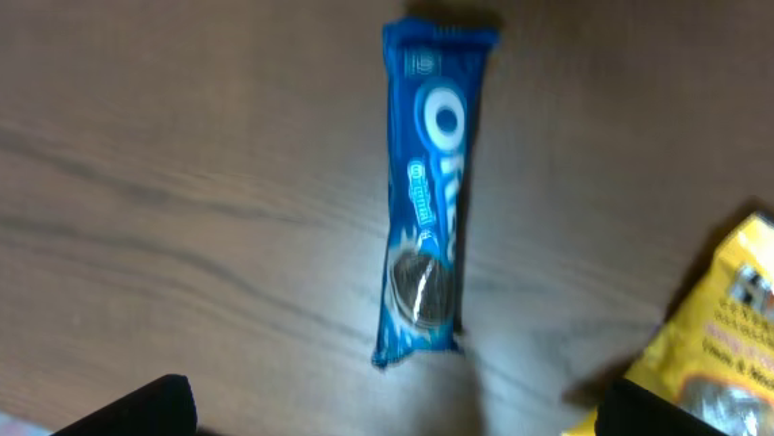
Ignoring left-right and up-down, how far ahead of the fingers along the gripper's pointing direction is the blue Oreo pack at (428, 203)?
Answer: approximately 5.3 in
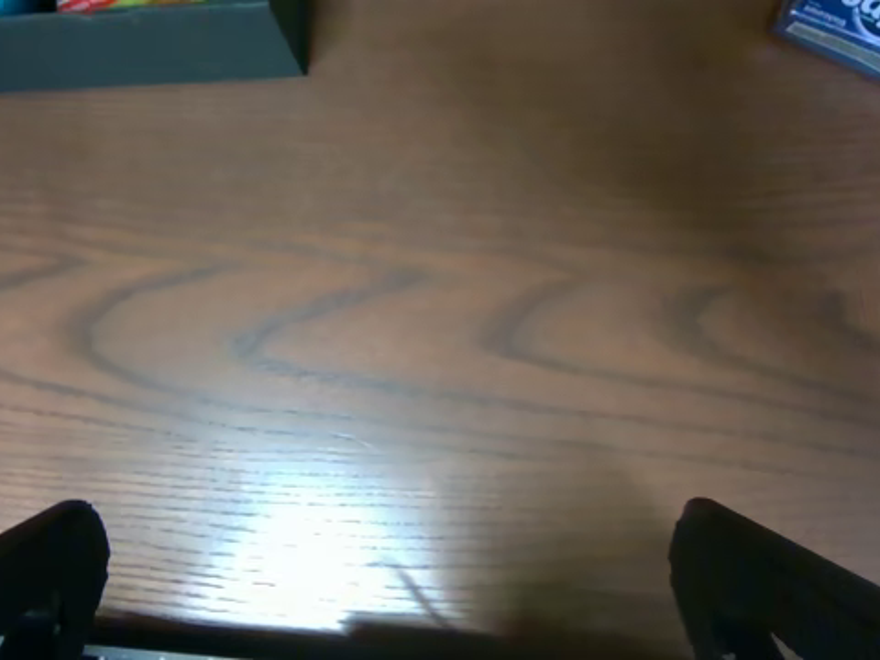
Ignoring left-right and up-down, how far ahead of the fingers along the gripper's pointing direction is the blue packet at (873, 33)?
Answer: approximately 9.7 in
